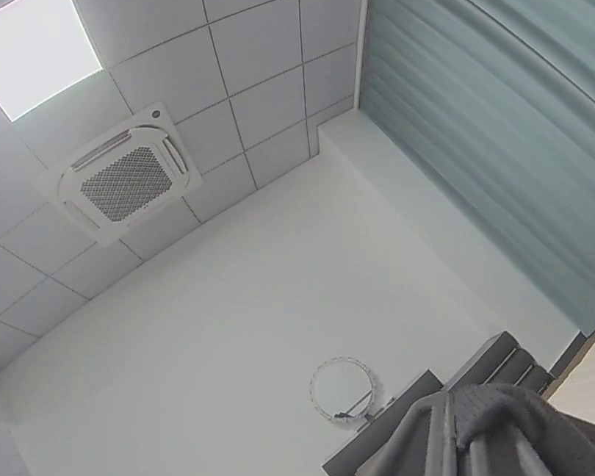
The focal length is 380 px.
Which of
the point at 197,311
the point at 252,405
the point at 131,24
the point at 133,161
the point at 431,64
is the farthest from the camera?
the point at 197,311

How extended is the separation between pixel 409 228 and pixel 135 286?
2420 millimetres

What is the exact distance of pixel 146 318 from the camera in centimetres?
333.6

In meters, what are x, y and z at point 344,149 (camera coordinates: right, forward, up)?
(0.389, 3.335, 0.777)

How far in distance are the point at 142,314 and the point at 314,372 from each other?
5.001ft

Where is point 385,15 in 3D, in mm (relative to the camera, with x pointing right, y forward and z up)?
(531, 2415, 1580)

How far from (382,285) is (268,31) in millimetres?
2117

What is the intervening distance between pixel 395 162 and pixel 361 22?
1.21 m

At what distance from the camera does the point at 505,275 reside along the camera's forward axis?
2690 mm

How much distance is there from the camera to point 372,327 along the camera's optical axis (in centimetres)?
304.4

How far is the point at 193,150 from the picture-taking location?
2835 mm

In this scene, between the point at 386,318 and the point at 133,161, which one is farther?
the point at 386,318

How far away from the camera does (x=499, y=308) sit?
2.62 m

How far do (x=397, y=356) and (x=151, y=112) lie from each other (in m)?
2.45

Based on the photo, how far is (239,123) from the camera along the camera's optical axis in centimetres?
288.1

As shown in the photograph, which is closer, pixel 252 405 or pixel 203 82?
pixel 203 82

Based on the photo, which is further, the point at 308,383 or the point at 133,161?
the point at 308,383

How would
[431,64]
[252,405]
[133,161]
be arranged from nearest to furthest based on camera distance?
[431,64] < [133,161] < [252,405]

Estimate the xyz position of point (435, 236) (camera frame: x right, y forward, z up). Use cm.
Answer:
(108.2, 291.2, 0.5)

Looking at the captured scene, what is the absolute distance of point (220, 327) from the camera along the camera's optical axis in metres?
3.22

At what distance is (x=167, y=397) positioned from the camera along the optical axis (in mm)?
3069

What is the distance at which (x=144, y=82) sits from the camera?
2178 mm

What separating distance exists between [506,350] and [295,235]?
2.01 m
